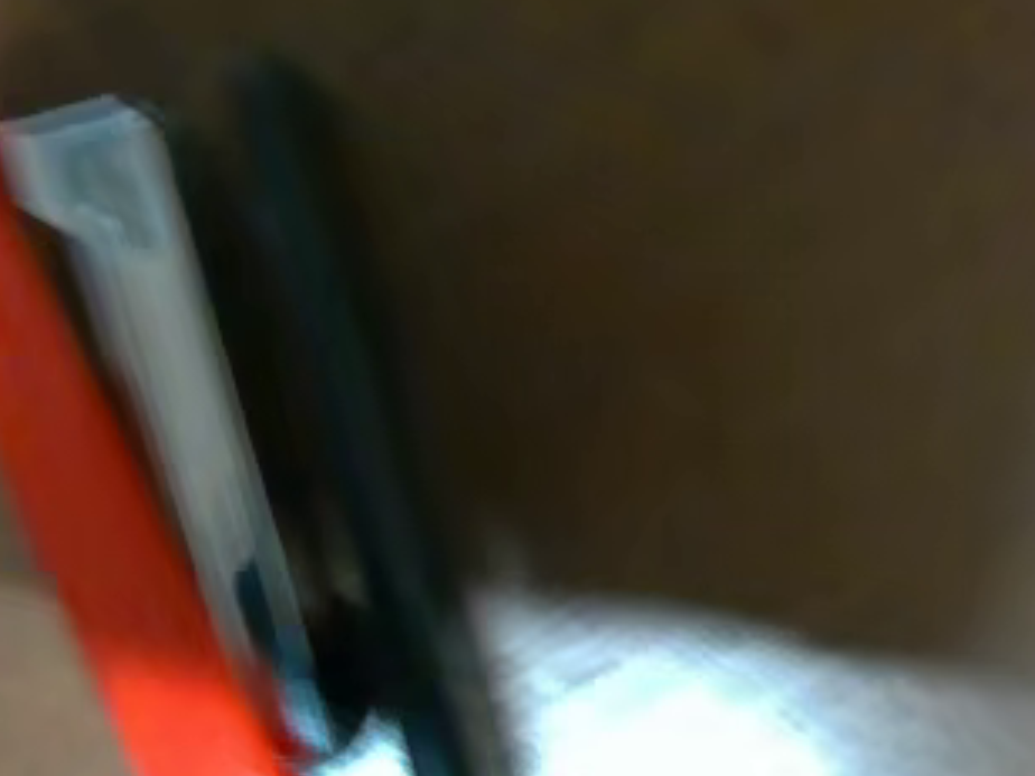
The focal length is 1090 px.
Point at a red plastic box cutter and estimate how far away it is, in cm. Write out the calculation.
Pixel: (236, 552)
Edges: (73, 626), (429, 526)
Size in the image = sqrt((429 - 73)**2 + (626 - 526)**2) = 370 px
Physical size ~ 3.8 cm
Depth = focal length * physical size / size in the image = 1090 * 3.8 / 370 = 11.2 cm
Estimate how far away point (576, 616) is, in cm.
12.2
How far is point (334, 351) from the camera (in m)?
0.113
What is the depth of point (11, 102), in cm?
11.6
